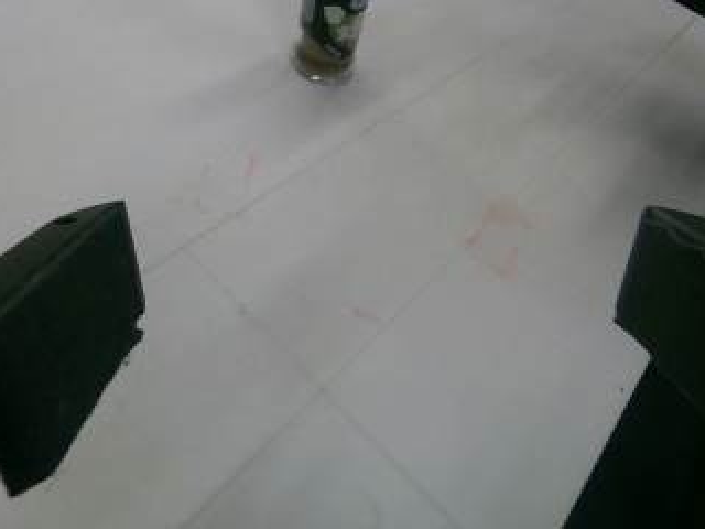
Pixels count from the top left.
**Give me the range from the camera to pixel (485, 197). Use cm. Just the number.**
28.4

**distance from camera to pixel (481, 289) in cm? Just the number.**
24.8

**How far off is pixel (219, 208) from whoever took this picture in cm? Just the number.**
23.8

**depth of the jar @ (329, 38)
Use cm. Just the number.**
28.3

**What is the true 3D distance from the jar @ (329, 38) to pixel (380, 395) in cm? Just the number.**
20.7

**Find the distance between pixel (373, 54) and the camera. Use cm. Just the number.**
33.3

